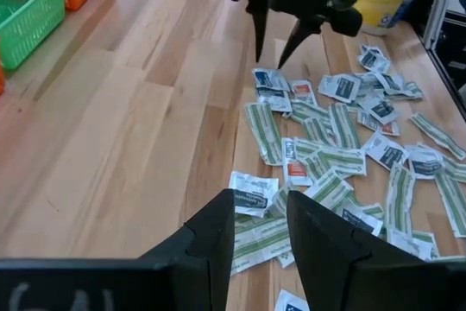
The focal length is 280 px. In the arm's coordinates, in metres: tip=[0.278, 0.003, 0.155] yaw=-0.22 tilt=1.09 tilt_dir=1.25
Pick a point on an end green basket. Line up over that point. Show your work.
End green basket: at (20, 21)
Where the gripper would land: (218, 306)
Offset right in the picture ≈ -0.239 m
Offset up in the picture ≈ 0.250 m
Picture right, in the arm's axes = (cos(yaw), sin(yaw)) = (cos(-0.22), sin(-0.22)) = (0.976, -0.218)
Picture up, in the arm's axes = (-sin(yaw), cos(yaw)) = (0.218, 0.976)
Move = offset right × picture right + offset up × picture up = -0.239 × (0.976, -0.218) + 0.250 × (0.218, 0.976) = (-0.179, 0.296) m
Goal = tip + move = (0.278, 0.003) + (-0.179, 0.296) = (0.099, 0.299) m
Length of the move = √((-0.179)² + 0.296²) = 0.346 m
Already lined up (within 0.02 m)? 0.346 ≥ 0.02, so no
